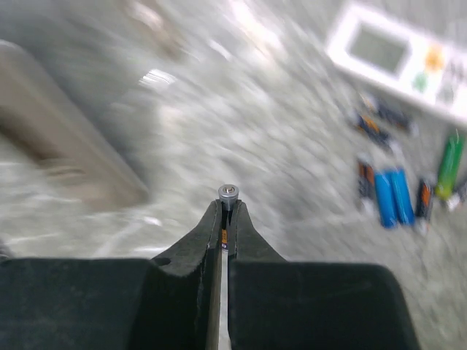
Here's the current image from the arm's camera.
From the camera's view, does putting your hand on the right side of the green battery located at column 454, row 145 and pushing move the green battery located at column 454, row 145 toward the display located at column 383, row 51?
yes
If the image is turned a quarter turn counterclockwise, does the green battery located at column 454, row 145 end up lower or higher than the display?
higher
